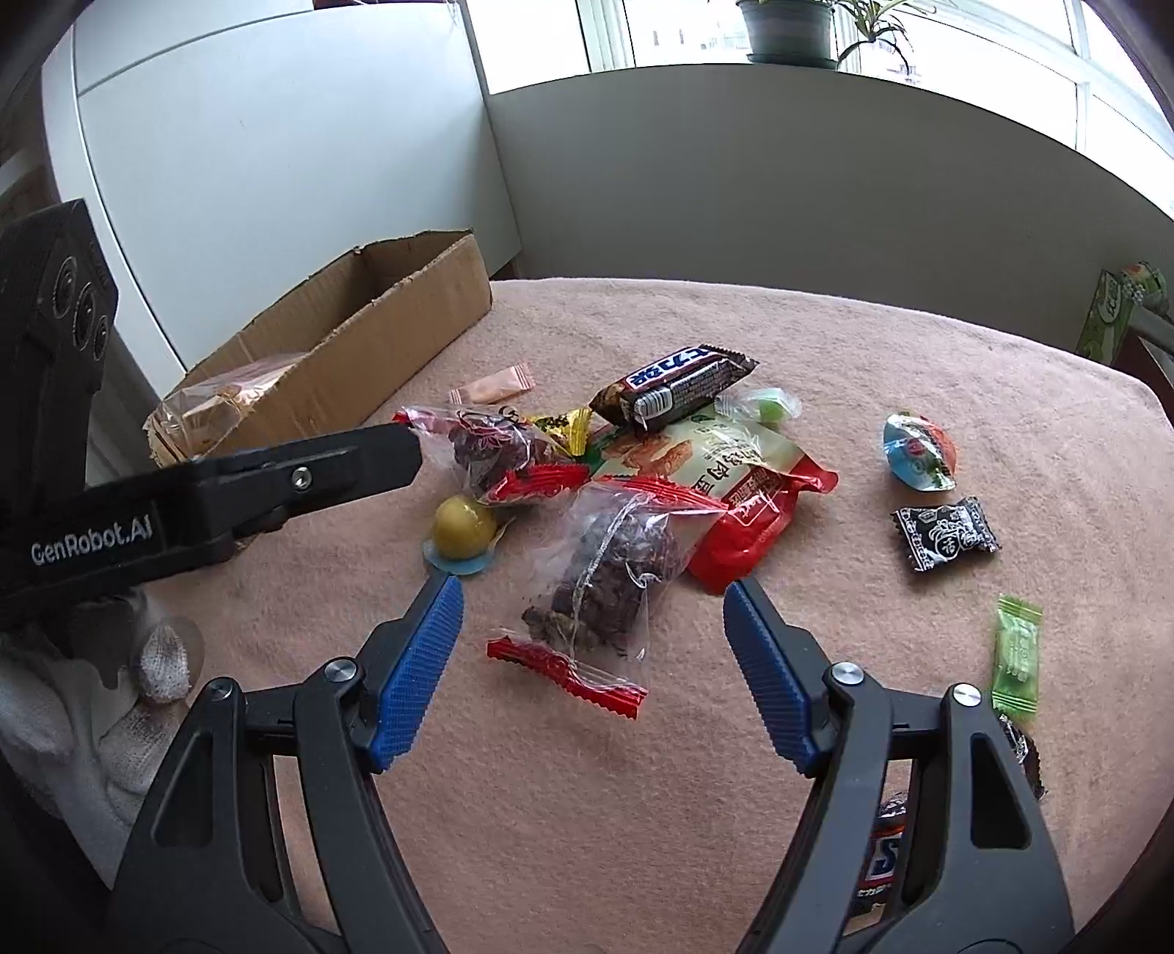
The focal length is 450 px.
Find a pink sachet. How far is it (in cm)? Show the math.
Position in the image: (515, 379)
Edges: (451, 404), (530, 374)
Size in pixels = √((530 - 451)² + (404 - 374)²) = 85 px
Real size ≈ 4.7 cm
Distance = focal length · real size / size in pixels = 450 · 4.7 / 85 = 24.9 cm
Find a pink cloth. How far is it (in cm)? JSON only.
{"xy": [552, 823], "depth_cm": 9.9}
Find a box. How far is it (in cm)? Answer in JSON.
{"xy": [385, 306], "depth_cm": 23.0}
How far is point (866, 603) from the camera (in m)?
0.130
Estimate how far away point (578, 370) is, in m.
0.247
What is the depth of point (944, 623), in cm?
11.5
